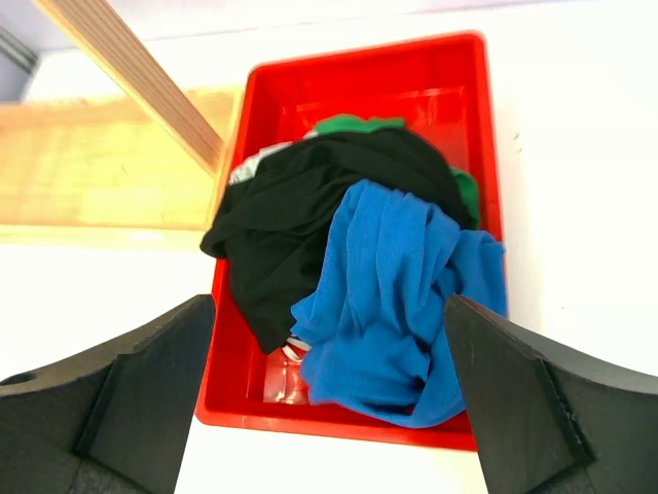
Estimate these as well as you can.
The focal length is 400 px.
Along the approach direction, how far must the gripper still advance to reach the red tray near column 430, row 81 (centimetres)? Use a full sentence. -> In the pointing direction, the distance still to close between the jaws and the red tray is 40.4 centimetres.
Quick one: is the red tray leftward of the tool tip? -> No
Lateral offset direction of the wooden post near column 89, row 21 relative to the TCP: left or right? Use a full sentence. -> To reach the wooden post, the hand has to go left.
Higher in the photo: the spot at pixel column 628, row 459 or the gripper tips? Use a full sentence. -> In the photo, the gripper tips appear higher than the spot at pixel column 628, row 459.
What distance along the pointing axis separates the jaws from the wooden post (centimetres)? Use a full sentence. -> For the fingertips to be even with the wooden post, the arm must advance 27.7 centimetres.
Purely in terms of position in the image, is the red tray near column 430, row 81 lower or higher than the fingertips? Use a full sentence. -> In the image, the red tray near column 430, row 81 appears higher than the fingertips.
